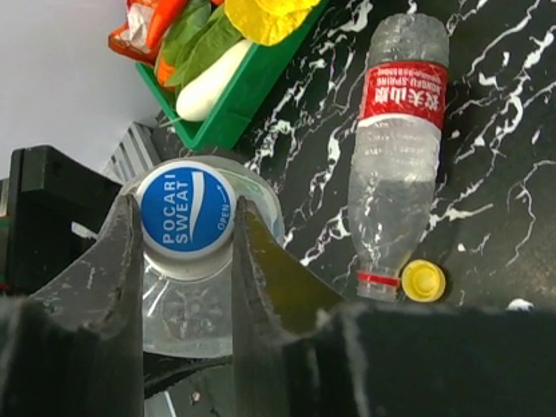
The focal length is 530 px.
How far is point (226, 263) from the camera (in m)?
0.14
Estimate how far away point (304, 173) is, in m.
0.54
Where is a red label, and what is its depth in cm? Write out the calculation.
Position in the image: (402, 86)
Edge pixels: (364, 88), (444, 95)
Span in pixels = sqrt((444 - 364)^2 + (95 - 88)^2) = 80 px
Real span ≈ 6.0 cm
Distance = focal length * real span / span in pixels = 530 * 6.0 / 80 = 39.8 cm
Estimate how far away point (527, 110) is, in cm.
37.9
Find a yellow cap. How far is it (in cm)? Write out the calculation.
Position in the image: (424, 280)
Edge pixels: (401, 280), (445, 280)
Span in pixels = 445 - 401 = 44 px
Real span ≈ 3.2 cm
Distance = focal length * real span / span in pixels = 530 * 3.2 / 44 = 38.5 cm
